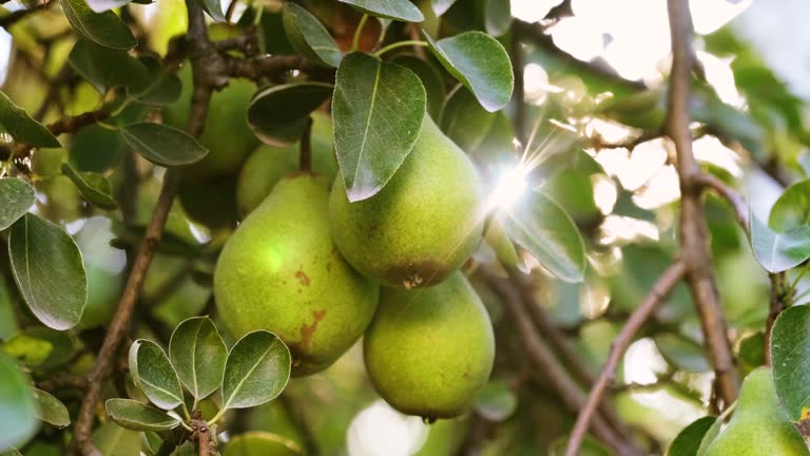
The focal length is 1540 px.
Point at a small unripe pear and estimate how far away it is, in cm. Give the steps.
Pixel: (430, 348)
Opposite edges: (416, 414), (455, 272)
Size in pixels = √((455 − 416)² + (414 − 272)²) = 147 px
Physical size ≈ 6.6 cm
Distance = focal length × physical size ÷ size in pixels = 1540 × 6.6 ÷ 147 = 69.1 cm
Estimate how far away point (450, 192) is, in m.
0.634
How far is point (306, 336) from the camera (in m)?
0.651
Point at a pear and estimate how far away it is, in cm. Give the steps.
Pixel: (292, 277)
Opposite edges: (267, 198), (324, 367)
Size in pixels = √((324 − 267)² + (367 − 198)²) = 178 px
Physical size ≈ 7.7 cm
Distance = focal length × physical size ÷ size in pixels = 1540 × 7.7 ÷ 178 = 66.6 cm
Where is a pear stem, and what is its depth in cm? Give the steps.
Pixel: (306, 148)
Opposite edges: (305, 171), (309, 117)
Size in pixels = √((309 − 305)² + (171 − 117)²) = 54 px
Physical size ≈ 2.5 cm
Distance = focal length × physical size ÷ size in pixels = 1540 × 2.5 ÷ 54 = 71.3 cm
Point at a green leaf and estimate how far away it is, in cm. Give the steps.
Pixel: (374, 121)
Opposite edges: (365, 198), (381, 61)
Size in pixels = √((381 − 365)² + (198 − 61)²) = 138 px
Physical size ≈ 5.6 cm
Distance = focal length × physical size ÷ size in pixels = 1540 × 5.6 ÷ 138 = 62.5 cm
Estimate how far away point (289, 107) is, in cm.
69.0
